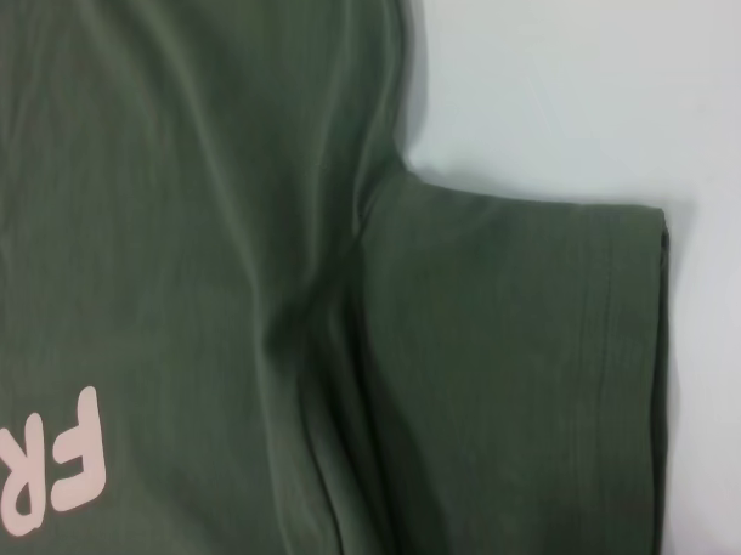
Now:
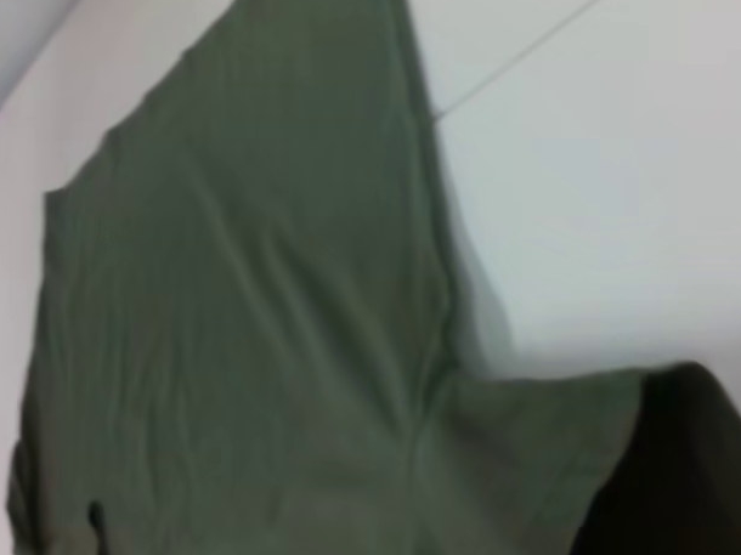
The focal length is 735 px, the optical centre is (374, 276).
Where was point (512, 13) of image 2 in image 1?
out of view
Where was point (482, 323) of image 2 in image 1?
[428, 61]
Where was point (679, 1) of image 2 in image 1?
out of view
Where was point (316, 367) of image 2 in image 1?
[178, 121]
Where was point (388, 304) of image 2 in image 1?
[288, 33]
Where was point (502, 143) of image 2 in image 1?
out of view
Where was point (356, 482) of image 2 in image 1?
[232, 271]
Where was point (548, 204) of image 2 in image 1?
out of view
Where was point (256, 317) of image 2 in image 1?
[90, 53]
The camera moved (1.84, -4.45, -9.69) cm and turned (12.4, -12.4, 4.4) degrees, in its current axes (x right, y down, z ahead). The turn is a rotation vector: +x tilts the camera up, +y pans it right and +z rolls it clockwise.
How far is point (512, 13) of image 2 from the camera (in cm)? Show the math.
Match in image 1: out of view, so can't triangulate
Depth ≈ 39.9 cm
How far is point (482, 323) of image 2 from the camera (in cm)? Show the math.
Match in image 1: (428, 61)
Lens distortion: small
With the camera's turn undone = (428, 61) rotated by (-12.4, 12.4, -4.4) degrees = (577, 212)
Parallax in y = 212 - 323 = -111 px
Pixels from centre = 212 - 276 = -64 px
Depth = (focal length · move down - pixels from centre · move ahead) / parallax = (735 · (-4.45) - (-64) · (-9.69)) / (-111) = (-3270.75 - 620.16) / (-111) = -3890.91 / (-111) = 35.1 cm
